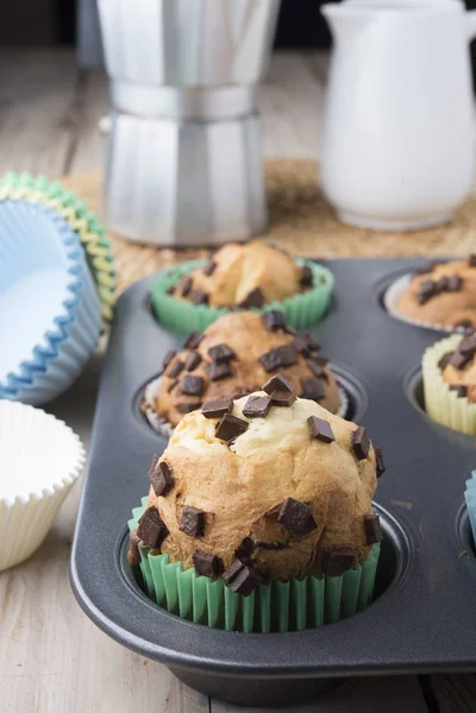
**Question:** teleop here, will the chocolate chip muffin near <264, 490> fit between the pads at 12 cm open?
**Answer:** yes

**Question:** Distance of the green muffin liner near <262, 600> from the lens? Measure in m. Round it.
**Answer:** 0.45

